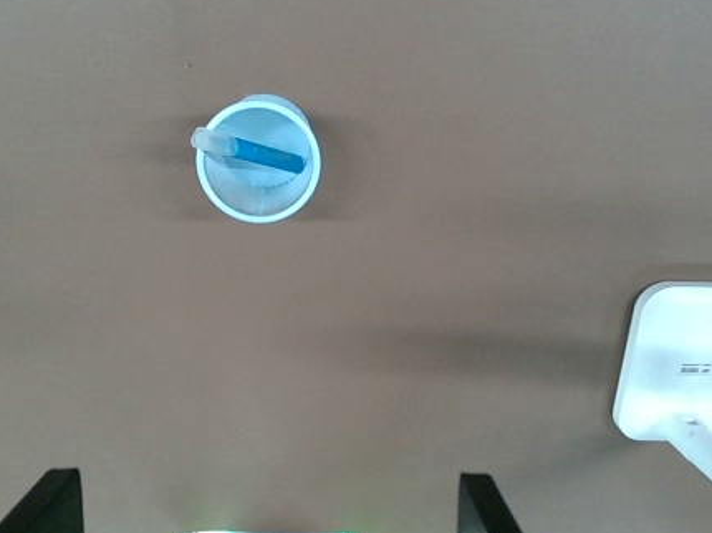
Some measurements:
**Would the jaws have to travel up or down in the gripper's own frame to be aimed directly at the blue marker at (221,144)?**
It's up in the gripper's frame.

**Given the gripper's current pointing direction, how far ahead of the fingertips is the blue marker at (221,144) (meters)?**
Still 0.312 m.

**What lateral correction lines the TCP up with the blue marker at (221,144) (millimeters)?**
It comes to 56 mm to the left.

